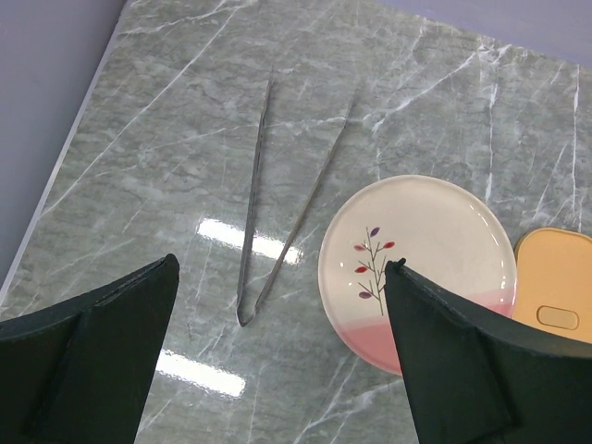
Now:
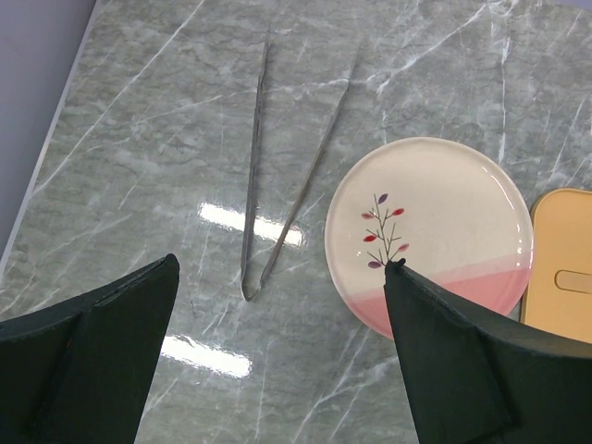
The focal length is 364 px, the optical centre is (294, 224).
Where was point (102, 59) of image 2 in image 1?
[114, 91]
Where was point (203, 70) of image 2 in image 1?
[209, 104]
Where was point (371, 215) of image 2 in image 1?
[363, 247]
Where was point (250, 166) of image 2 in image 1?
[249, 197]
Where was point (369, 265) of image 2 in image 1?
[360, 295]
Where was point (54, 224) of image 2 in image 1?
[59, 245]
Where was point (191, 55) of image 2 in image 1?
[198, 90]
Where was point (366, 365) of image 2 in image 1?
[354, 393]
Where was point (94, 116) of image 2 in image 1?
[104, 143]
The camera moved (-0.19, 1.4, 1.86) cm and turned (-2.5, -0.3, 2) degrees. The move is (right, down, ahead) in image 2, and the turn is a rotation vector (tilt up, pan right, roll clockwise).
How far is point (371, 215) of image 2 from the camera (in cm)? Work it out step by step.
Same point in image 1: (363, 247)
Lens distortion: small
Corrected for the turn = (363, 247) rotated by (2.5, 0.3, -2) degrees = (365, 229)
Shift in y = 229 - 215 = 14 px
Pixels from centre = 229 - 224 = 5 px
Depth = (focal length × move down - pixels from centre × move ahead) / shift = (364 × 1.4 - 5 × 1.86) / 14 = (509.6 - 9.3) / 14 = 500.3 / 14 = 35.7 cm
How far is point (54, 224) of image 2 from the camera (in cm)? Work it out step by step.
Same point in image 1: (59, 245)
Lens distortion: small
Corrected for the turn = (59, 245) rotated by (2.5, 0.3, -2) degrees = (63, 237)
Shift in y = 237 - 224 = 13 px
Pixels from centre = 237 - 224 = 13 px
Depth = (focal length × move down - pixels from centre × move ahead) / shift = (364 × 1.4 - 13 × 1.86) / 13 = (509.6 - 24.18) / 13 = 485.42 / 13 = 37.3 cm
